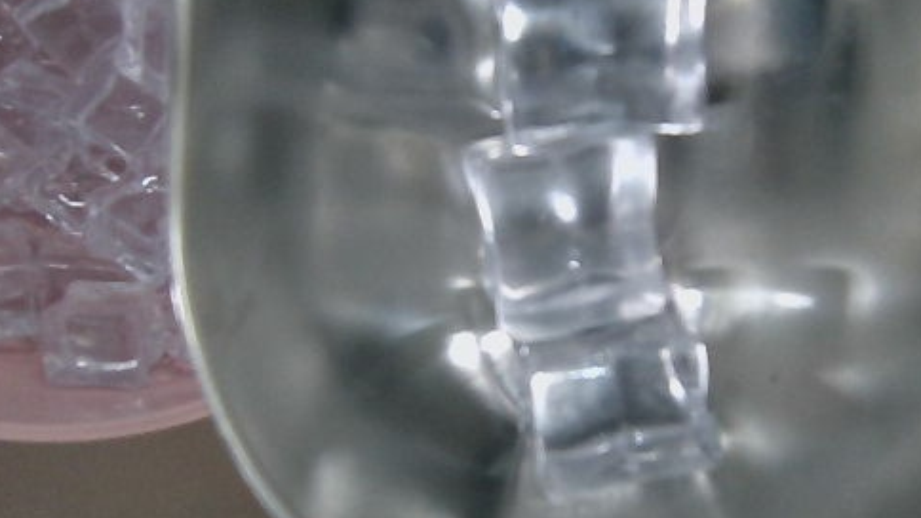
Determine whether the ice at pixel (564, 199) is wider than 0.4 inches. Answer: Yes
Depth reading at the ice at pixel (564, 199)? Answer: 4.8 inches
